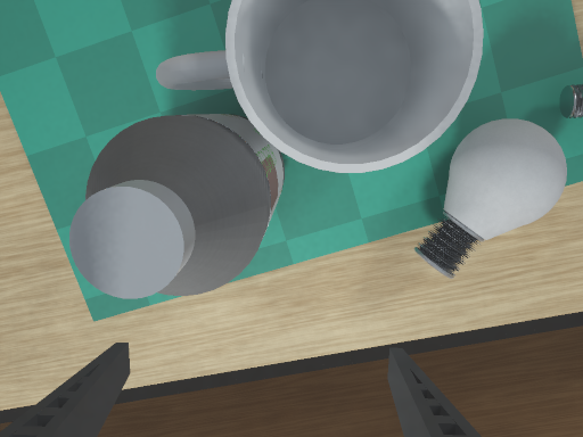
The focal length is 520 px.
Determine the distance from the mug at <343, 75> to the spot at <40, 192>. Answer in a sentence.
The distance of the mug at <343, 75> from the spot at <40, 192> is about 18.5 cm.
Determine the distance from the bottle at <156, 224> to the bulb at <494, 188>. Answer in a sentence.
The distance of the bottle at <156, 224> from the bulb at <494, 188> is about 16.6 cm.
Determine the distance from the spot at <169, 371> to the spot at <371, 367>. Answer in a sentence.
The distance of the spot at <169, 371> from the spot at <371, 367> is about 73.1 cm.
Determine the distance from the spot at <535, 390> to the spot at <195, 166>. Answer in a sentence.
The distance of the spot at <535, 390> from the spot at <195, 166> is about 82.3 cm.
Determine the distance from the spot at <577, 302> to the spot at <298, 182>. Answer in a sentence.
The distance of the spot at <577, 302> from the spot at <298, 182> is about 17.6 cm.
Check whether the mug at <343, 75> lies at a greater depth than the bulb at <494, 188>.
Yes
